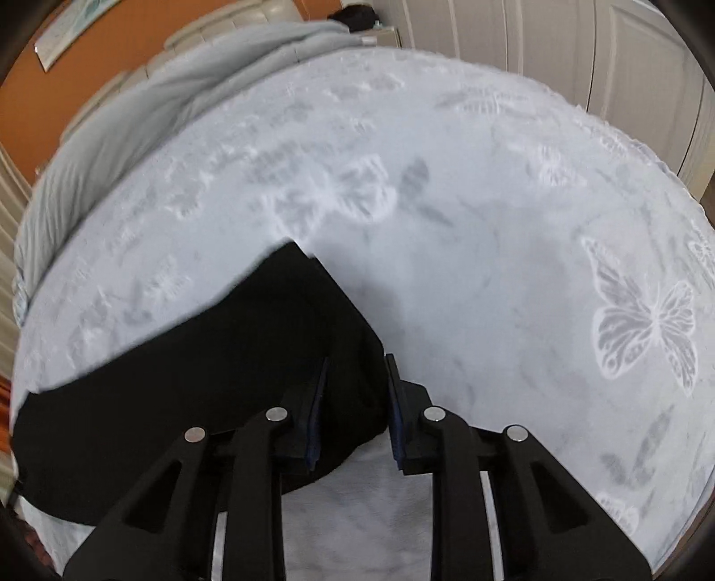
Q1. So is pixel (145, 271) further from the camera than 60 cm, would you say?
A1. no

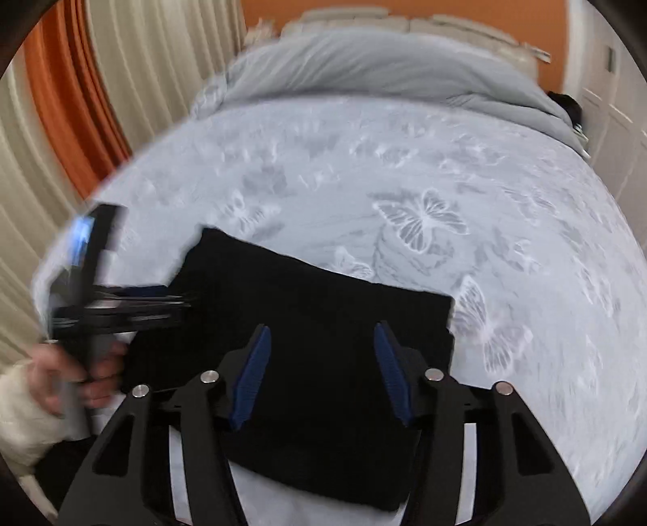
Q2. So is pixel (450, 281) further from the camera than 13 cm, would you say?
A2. yes

